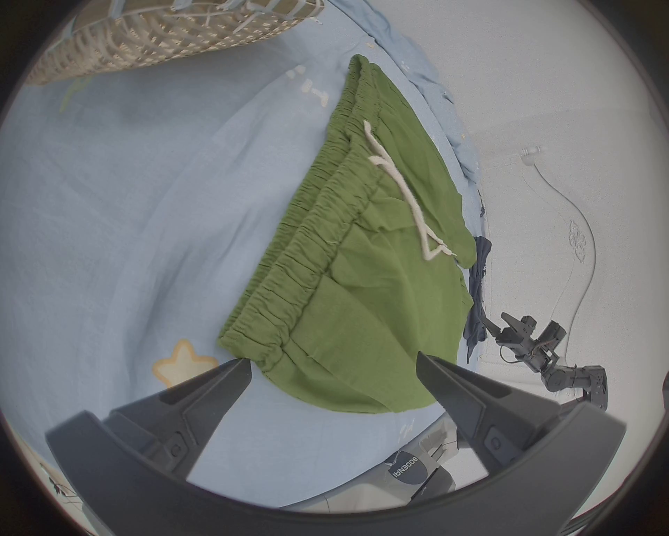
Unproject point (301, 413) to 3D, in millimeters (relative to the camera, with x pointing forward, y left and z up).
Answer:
(108, 24, -105)

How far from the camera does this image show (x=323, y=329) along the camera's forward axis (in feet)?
0.35

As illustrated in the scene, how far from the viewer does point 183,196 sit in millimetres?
72

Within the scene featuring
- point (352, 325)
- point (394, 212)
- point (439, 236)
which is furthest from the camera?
point (439, 236)

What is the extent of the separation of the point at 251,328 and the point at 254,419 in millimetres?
64

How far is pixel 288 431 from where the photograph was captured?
0.10m

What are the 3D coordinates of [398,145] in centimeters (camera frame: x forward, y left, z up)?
(16.7, -6.9, 13.3)

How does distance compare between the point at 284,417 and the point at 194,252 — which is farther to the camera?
the point at 284,417

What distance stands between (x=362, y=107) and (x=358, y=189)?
107 millimetres

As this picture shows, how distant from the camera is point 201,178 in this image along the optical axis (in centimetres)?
7.8

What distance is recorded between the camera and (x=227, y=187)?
0.09 metres

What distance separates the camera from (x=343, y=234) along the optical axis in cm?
11.4

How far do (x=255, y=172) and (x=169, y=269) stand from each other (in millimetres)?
74

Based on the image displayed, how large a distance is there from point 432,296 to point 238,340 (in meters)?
0.23

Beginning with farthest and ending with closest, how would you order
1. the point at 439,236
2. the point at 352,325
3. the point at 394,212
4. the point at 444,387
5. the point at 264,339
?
the point at 439,236, the point at 394,212, the point at 352,325, the point at 264,339, the point at 444,387

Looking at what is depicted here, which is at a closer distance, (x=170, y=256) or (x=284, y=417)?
(x=170, y=256)

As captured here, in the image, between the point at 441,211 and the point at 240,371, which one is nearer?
the point at 240,371

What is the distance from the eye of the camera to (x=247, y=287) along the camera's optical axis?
0.10 metres

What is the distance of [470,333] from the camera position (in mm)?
479

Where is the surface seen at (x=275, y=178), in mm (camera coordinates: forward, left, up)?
(108, 39, 59)

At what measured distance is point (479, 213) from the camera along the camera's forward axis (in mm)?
847

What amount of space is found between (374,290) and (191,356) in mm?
122

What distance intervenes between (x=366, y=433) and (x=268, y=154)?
0.28 metres
